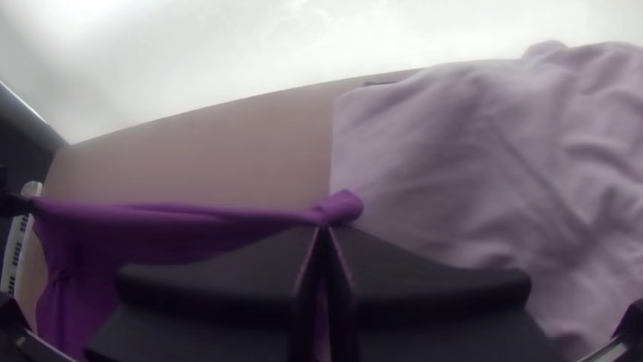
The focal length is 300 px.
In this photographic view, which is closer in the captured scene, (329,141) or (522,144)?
(522,144)

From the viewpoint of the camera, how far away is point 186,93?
49.8 centimetres

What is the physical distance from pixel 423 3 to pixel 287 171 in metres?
0.26

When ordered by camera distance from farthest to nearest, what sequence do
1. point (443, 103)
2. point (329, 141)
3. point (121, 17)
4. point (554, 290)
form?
point (121, 17) → point (329, 141) → point (443, 103) → point (554, 290)

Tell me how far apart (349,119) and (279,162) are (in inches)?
4.28

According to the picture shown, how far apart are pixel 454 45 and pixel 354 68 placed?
5.99 inches

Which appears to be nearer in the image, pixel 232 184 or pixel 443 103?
pixel 443 103

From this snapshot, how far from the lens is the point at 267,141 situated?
27.3 cm

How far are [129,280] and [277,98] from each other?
0.28 m

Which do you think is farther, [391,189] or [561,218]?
[391,189]

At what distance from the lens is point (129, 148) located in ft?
1.22

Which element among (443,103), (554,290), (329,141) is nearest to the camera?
(554,290)

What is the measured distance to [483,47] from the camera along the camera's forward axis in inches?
13.17

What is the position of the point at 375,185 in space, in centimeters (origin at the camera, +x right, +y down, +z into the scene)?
(2.6, 0.2, 13.8)

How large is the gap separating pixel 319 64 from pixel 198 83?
0.22 meters

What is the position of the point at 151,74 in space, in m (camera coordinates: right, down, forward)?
(-0.320, -0.191, 0.457)

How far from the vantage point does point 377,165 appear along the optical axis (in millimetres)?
140

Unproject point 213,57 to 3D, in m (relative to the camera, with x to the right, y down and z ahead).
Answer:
(-0.174, -0.192, 0.416)

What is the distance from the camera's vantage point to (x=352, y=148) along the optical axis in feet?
0.51

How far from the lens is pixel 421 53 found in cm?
36.8

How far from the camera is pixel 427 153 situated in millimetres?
128

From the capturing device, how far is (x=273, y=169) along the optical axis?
0.26 metres

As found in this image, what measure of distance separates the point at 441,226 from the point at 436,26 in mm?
310
